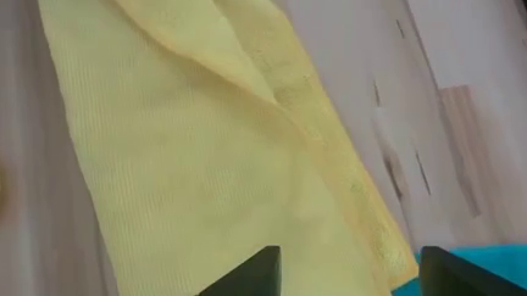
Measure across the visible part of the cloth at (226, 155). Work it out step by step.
Physical size ≈ 15.3 cm
Opposite edges: (92, 195), (339, 122)
Size in pixels = √((339 - 92)² + (195 - 122)²) = 258 px
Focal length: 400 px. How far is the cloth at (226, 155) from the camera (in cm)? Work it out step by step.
Distance from the camera = focal length · physical size / size in pixels = 400 · 15.3 / 258 = 23.7 cm
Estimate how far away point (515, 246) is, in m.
0.251
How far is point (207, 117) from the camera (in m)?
0.245
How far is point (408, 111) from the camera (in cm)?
26.7
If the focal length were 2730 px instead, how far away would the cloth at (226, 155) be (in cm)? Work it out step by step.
Distance from the camera = focal length · physical size / size in pixels = 2730 · 15.3 / 258 = 161.9 cm
